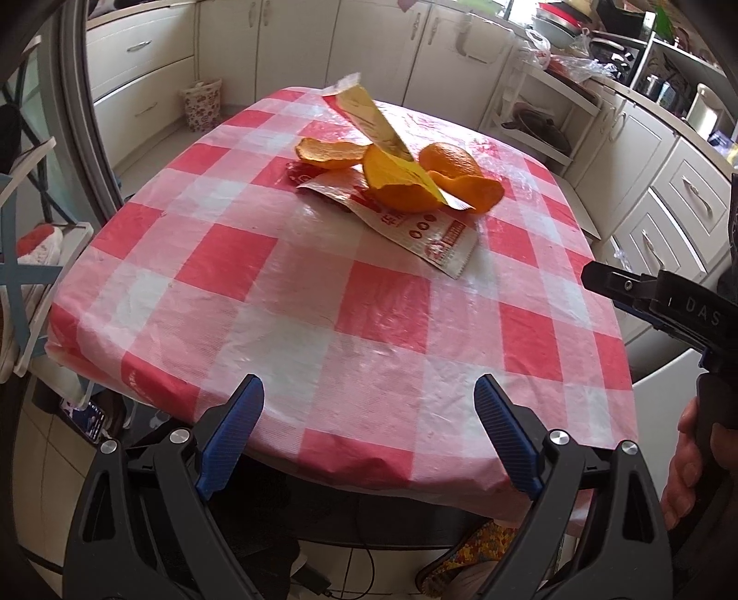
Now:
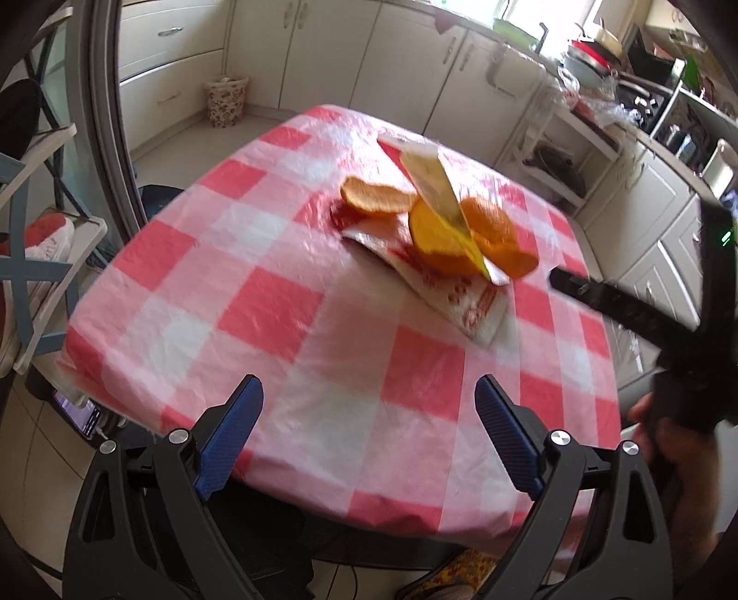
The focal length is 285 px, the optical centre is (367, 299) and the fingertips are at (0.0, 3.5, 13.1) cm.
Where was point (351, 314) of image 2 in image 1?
[304, 254]
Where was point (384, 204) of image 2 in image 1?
[339, 156]
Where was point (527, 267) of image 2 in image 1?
[494, 198]
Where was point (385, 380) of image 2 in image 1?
[340, 311]
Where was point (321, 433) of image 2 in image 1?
[269, 366]
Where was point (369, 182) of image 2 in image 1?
[326, 141]
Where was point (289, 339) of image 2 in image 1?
[241, 280]
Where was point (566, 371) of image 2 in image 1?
[555, 303]
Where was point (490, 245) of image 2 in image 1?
[449, 178]
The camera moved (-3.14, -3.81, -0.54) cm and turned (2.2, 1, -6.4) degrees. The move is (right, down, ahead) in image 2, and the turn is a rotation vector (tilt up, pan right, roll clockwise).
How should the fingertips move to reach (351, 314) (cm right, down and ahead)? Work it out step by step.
Match in image 1: (304, 254)
Lens distortion: small
With the camera's turn undone = (304, 254) rotated by (-2.2, -1, 6.4) degrees = (304, 258)
Shift in y = 258 - 314 = -56 px
Pixels from centre = 258 - 299 = -41 px
Depth = (focal length · move down - pixels from centre · move ahead) / shift = (285 · (-3.81) - (-41) · (-0.54)) / (-56) = (-1085.85 - 22.14) / (-56) = -1107.99 / (-56) = 19.8 cm
Right of the camera = (x - centre x) · depth / focal length = (351 - 367) · 19.8 / 285 = -1.1 cm
Down from the camera = (y - centre y) · depth / focal length = (314 - 299) · 19.8 / 285 = 1.0 cm
From the fingertips = (right, down, depth) - fingertips = (-1.1, 1.0, 19.8) - (0.0, 3.5, 13.1) = (-1.1, -2.5, 6.7) cm
Between the fingers? no
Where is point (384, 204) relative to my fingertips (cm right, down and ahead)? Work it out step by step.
Match in image 1: (339, 156)
Lens distortion: too large to triangulate
Depth by eye ≈ 24.4 cm
Right of the camera ≈ 1.5 cm
Down from the camera ≈ -8.5 cm
From the fingertips = (right, down, depth) - fingertips = (1.5, -8.5, 24.4) - (0.0, 3.5, 13.1) = (1.5, -12.0, 11.3) cm
Between the fingers? no
